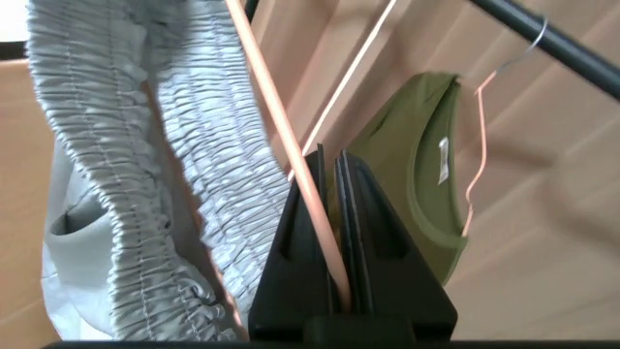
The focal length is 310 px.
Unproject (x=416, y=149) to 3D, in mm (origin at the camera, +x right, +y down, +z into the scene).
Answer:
(148, -34, 426)

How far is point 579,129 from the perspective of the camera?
0.482m

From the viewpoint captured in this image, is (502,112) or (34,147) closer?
(502,112)

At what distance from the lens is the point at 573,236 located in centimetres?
56.6

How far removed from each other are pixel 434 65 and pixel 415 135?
0.168 metres

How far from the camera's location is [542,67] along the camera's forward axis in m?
0.456

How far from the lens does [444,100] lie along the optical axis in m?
0.424

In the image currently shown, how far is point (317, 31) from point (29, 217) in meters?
1.119

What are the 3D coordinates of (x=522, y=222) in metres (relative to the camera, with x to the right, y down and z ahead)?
(0.421, 0.094, 0.605)

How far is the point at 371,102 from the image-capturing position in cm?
62.7

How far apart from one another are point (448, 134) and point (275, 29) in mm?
443

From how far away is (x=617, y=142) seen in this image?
18.28 inches

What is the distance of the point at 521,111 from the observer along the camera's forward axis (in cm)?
50.5

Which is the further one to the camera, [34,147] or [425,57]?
[34,147]

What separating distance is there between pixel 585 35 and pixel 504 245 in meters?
0.412

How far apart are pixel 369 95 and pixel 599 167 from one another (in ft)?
1.293

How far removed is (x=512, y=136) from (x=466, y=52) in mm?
167

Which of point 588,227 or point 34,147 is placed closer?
point 588,227

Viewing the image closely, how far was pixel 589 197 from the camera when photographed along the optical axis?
520mm

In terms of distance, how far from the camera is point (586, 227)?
546 mm

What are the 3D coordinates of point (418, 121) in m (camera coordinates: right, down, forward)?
(0.161, -0.077, 0.453)
